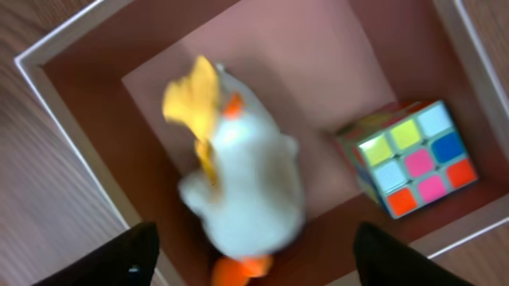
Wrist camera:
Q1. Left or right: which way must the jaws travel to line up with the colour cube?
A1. right

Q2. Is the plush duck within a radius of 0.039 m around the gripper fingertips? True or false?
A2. false

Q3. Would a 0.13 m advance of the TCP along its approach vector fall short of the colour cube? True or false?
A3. false

